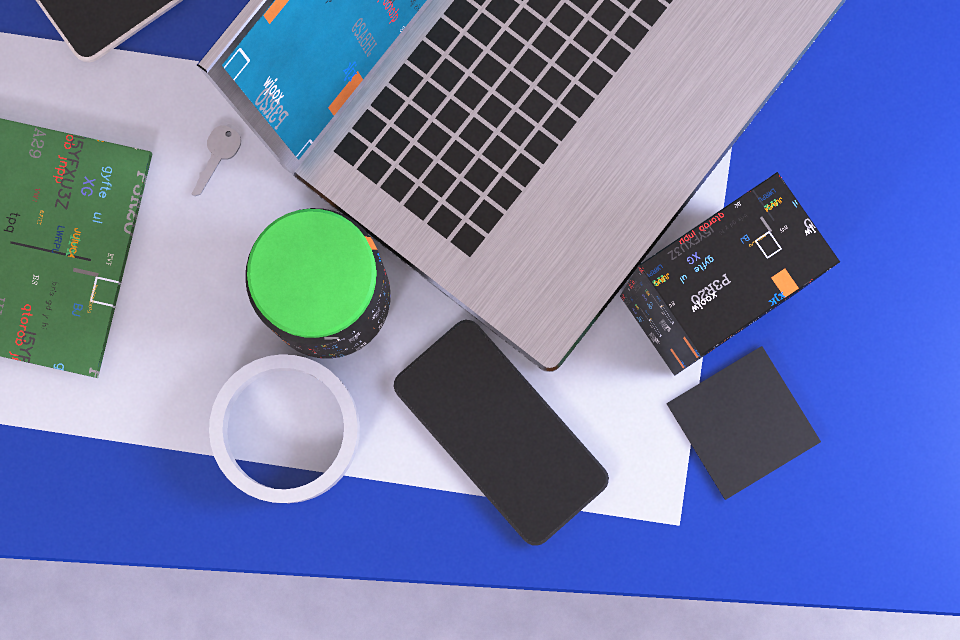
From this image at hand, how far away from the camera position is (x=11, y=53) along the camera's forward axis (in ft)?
4.198

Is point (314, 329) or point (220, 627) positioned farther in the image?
point (220, 627)

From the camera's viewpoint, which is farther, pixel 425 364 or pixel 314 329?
pixel 425 364

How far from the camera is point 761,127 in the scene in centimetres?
127.5

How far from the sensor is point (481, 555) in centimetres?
124.8

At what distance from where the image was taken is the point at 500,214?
125.5cm

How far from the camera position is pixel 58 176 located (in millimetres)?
1262

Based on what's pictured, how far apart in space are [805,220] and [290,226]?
294mm

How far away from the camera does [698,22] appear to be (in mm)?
1269

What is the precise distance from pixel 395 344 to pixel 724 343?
211 millimetres

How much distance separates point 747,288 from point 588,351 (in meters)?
0.178

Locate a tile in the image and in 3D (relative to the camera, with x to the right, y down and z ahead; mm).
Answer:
(743, 422), at (168, 65, 1252)

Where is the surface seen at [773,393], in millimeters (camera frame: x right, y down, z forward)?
(187, 47, 1254)

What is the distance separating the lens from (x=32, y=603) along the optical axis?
1910 mm

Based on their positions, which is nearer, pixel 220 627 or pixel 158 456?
pixel 158 456

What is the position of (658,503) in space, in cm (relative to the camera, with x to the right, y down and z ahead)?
(11.3, 11.6, 125.0)

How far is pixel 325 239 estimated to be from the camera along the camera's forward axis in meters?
1.137

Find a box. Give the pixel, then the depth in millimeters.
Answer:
[727,273], 1107 millimeters

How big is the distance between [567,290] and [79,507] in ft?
1.113
